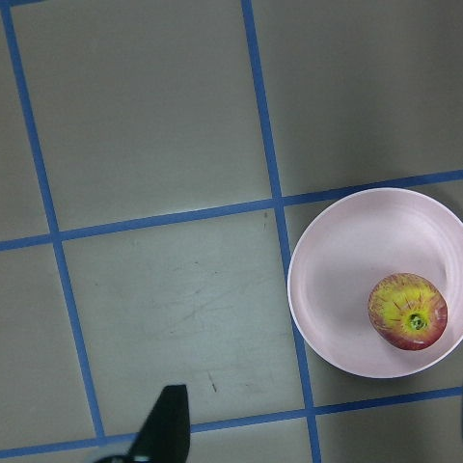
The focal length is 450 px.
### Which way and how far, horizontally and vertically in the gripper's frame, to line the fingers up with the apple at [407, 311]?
right 9.9 cm; down 4.1 cm

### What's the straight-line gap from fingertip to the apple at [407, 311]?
about 27.0 cm

